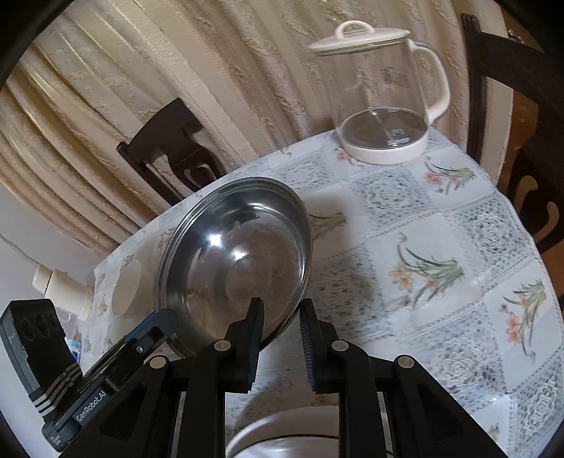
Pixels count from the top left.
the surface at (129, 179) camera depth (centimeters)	67.2
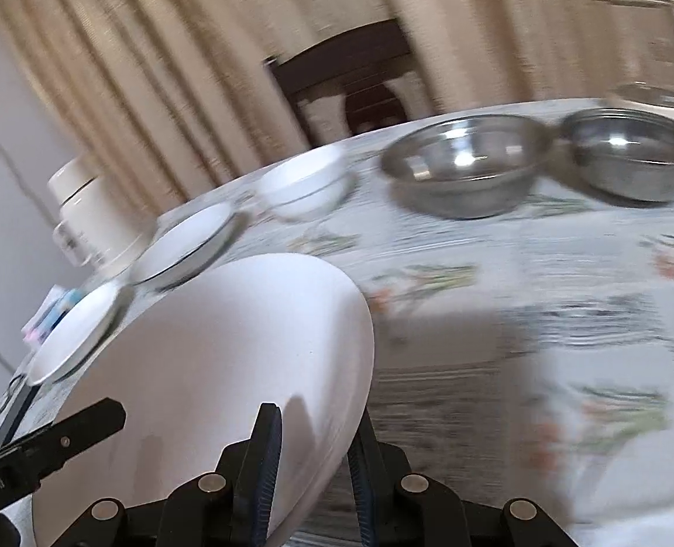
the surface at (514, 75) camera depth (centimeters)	59.7
